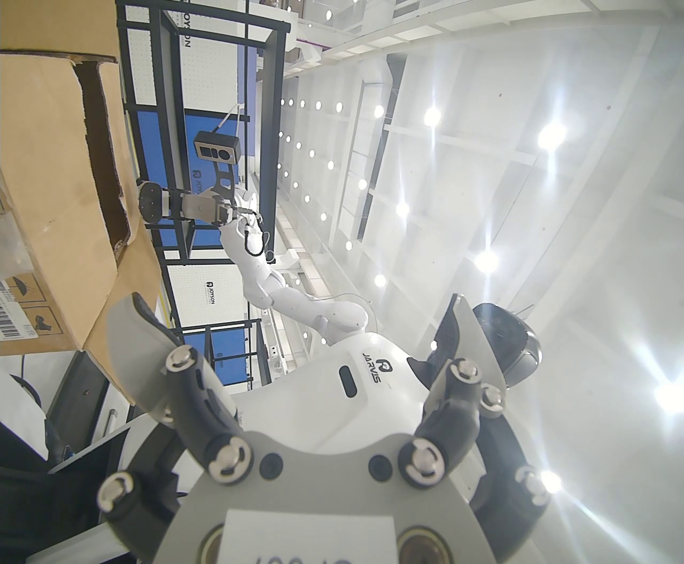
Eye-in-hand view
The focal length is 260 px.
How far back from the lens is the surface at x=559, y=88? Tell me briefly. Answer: Roughly 8.9 ft from the viewpoint.
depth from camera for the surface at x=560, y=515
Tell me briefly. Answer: Roughly 8.6 ft from the viewpoint.
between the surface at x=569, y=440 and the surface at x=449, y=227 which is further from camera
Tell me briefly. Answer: My answer is the surface at x=449, y=227.
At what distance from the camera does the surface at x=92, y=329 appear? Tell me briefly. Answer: About 0.8 ft from the camera.
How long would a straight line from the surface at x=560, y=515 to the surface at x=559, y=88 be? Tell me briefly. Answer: Straight line: 16.5 ft.
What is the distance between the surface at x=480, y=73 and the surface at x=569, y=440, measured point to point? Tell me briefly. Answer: Best guess: 16.3 ft.
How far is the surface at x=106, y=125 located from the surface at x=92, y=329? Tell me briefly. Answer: That's roughly 0.8 ft.
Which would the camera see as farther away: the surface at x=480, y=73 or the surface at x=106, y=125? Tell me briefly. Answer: That would be the surface at x=480, y=73.
